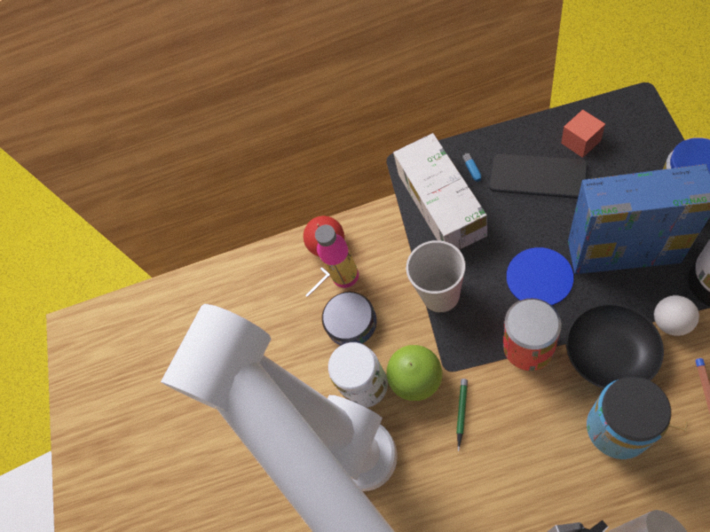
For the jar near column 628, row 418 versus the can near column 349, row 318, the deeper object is the can.
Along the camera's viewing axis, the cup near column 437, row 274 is 100.1 centimeters out.
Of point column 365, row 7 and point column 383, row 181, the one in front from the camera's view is point column 365, row 7.
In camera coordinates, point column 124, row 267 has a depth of 210.8 centimeters.
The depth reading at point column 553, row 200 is 103.8 centimeters.
